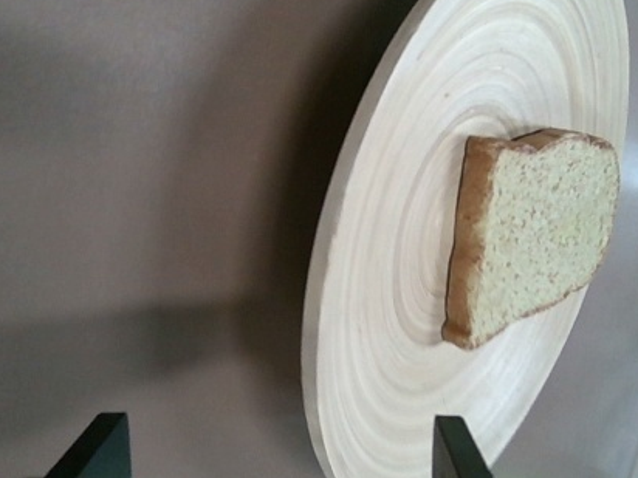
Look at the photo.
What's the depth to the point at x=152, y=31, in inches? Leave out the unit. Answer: 6.9
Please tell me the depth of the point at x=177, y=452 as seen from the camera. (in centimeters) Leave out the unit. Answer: 23.2
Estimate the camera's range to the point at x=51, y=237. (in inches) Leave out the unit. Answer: 6.7
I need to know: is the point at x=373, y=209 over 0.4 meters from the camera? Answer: no
